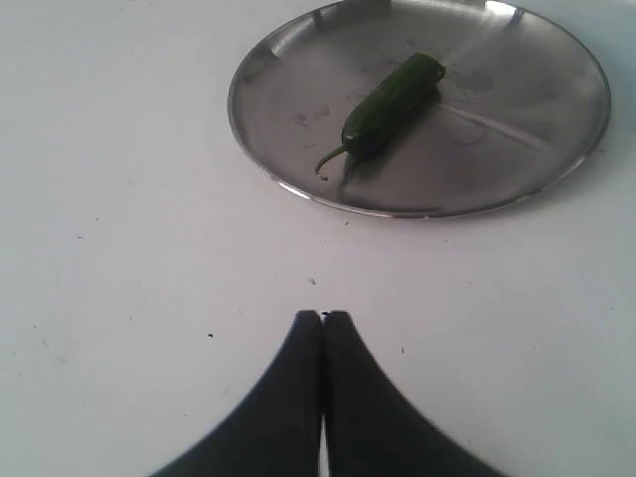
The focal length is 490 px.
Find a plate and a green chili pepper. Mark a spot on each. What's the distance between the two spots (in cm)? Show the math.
Plate: at (518, 114), depth: about 34.2 cm
Green chili pepper: at (372, 123), depth: about 31.8 cm
Offset across the image: about 10.4 cm
Depth offset = 34.2 - 31.8 = 2.4 cm
Straight-line distance = sqrt(offset across the image^2 + depth offset^2) = sqrt(10.4^2 + 2.4^2) = 10.7 cm
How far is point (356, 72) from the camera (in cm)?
39.6
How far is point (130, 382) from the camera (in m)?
0.235
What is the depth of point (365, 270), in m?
0.268
